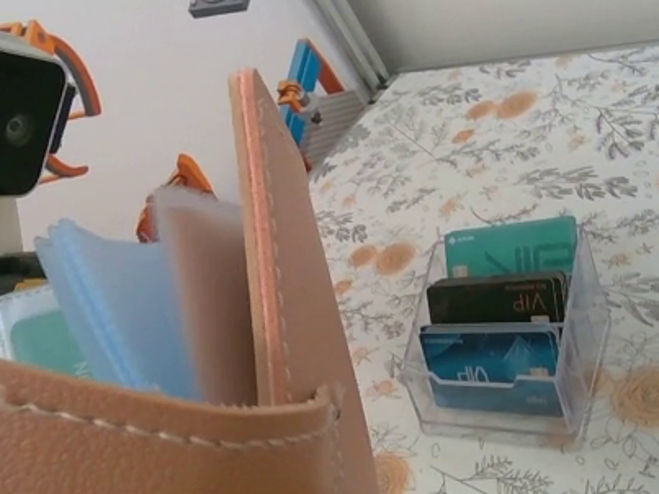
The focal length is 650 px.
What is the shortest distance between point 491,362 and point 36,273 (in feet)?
0.940

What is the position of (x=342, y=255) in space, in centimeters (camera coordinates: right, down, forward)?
(1.2, 1.0, 63.5)

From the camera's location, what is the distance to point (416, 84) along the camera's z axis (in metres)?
0.811

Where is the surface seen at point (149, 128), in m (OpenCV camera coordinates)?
(-0.213, -0.139, 0.760)

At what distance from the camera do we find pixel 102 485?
55 mm

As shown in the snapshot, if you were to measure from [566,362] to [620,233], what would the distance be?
0.144 metres

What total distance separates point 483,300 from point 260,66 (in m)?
0.533

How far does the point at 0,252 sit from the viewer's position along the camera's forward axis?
0.195 metres

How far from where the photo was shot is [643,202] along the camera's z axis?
0.474 m

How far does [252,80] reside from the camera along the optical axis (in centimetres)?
10.4

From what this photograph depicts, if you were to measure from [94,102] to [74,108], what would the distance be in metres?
0.024

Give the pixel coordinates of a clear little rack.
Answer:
[499, 337]

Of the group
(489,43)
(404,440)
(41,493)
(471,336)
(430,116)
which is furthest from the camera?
(489,43)

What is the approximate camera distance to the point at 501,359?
390 mm

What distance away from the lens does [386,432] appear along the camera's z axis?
0.449 metres

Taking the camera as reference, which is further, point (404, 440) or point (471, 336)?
point (404, 440)

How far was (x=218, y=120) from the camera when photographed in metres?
0.812

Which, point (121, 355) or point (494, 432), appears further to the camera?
point (494, 432)
